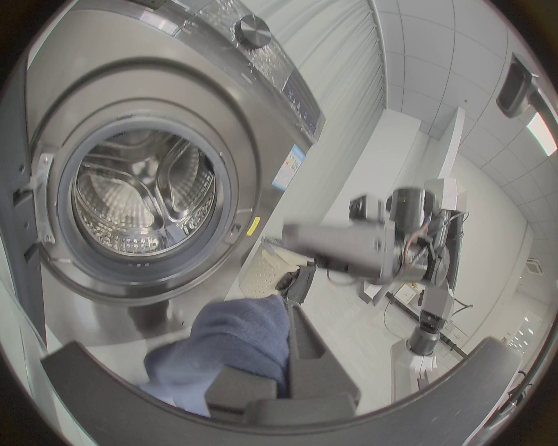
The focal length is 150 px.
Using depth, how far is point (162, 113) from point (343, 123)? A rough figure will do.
Roughly 1.8 m.
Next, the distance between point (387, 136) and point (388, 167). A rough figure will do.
Roughly 0.6 m.
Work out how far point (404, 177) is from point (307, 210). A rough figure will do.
Roughly 1.8 m.
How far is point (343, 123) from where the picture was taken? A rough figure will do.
Roughly 1.4 m.
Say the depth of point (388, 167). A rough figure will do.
Roughly 2.0 m.
